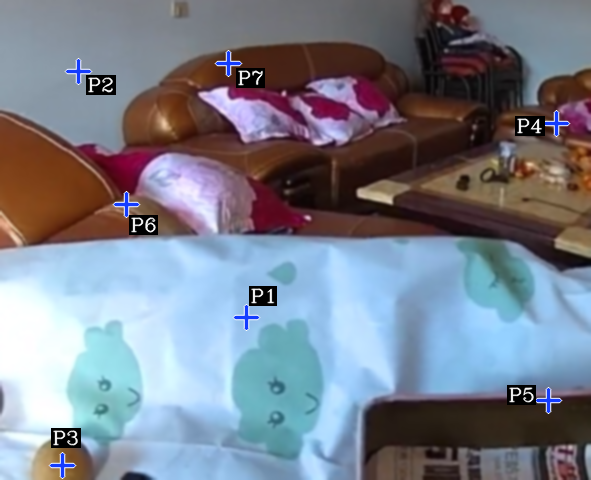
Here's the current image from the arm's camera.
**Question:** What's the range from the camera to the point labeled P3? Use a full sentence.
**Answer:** The camera sees the point labeled P3 at a depth of 8.4 inches.

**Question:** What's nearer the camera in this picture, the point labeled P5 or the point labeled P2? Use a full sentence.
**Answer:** In the depth comparison of the point labeled P5 and the point labeled P2, the closer one is the point labeled P5.

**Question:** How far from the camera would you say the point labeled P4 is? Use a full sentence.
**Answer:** From where the picture was taken, the point labeled P4 is about 124.4 inches away.

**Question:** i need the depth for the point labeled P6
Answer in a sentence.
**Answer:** The camera's distance to the point labeled P6 comes out to 45.0 inches.

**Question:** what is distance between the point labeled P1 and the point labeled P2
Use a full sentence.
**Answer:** A string stretched from the point labeled P1 to the point labeled P2 would measure 96.9 inches.

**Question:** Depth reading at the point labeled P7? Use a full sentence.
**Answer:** The range from the camera to the point labeled P7 is 108.2 inches.

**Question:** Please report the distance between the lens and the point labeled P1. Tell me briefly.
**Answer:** The depth of the point labeled P1 is 10.6 inches.

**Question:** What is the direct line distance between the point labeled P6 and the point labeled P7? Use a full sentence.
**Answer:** The point labeled P6 and the point labeled P7 sit about 71.3 inches from each other.

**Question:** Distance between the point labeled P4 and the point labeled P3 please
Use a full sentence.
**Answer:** The 3D distance between the point labeled P4 and the point labeled P3 comes to 138.9 inches.

